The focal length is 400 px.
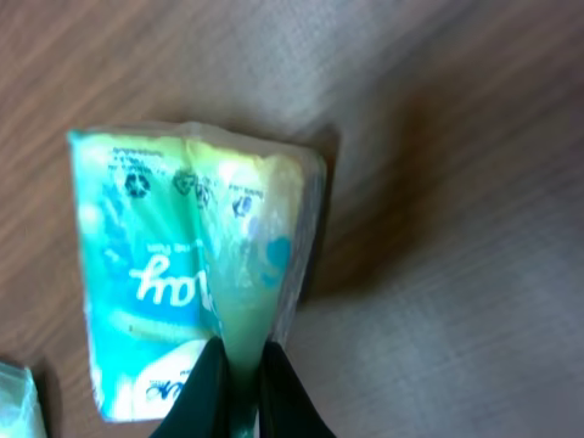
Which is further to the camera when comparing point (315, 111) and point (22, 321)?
point (22, 321)

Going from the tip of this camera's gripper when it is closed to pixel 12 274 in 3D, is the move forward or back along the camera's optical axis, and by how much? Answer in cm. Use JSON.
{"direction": "forward", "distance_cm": 3.4}

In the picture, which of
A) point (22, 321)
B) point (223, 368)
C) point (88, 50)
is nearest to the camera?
point (223, 368)

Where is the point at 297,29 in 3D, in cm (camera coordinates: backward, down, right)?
(-8.7, -4.2, 0.1)

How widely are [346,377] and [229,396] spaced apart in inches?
1.72

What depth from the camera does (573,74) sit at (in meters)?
0.080

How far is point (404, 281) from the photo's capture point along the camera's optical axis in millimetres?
100

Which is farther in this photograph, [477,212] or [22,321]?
[22,321]

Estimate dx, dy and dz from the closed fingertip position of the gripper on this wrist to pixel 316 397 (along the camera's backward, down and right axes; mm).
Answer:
(-23, 18, 16)

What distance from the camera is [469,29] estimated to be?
0.081m

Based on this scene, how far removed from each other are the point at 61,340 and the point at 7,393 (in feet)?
0.095

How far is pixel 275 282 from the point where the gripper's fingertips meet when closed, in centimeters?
2.5

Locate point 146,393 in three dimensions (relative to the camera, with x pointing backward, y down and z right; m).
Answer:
(-0.095, 0.043, -0.036)

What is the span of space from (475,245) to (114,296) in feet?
0.275

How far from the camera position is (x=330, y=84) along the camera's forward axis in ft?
0.292

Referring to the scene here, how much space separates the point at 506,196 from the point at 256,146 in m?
0.055

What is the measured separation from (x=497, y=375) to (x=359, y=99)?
0.076 metres

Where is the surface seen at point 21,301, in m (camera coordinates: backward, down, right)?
(-0.131, 0.029, -0.096)

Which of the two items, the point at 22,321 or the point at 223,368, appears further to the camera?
the point at 22,321

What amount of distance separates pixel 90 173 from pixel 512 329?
0.104m

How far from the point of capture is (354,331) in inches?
4.24

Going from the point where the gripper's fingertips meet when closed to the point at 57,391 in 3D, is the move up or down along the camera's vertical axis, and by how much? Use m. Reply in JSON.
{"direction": "down", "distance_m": 0.032}

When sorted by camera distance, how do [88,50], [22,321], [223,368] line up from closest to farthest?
1. [223,368]
2. [88,50]
3. [22,321]

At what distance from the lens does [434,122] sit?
8.8 cm

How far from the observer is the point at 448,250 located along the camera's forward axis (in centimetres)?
9.6

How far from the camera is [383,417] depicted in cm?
11.5

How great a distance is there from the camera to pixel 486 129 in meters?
0.086
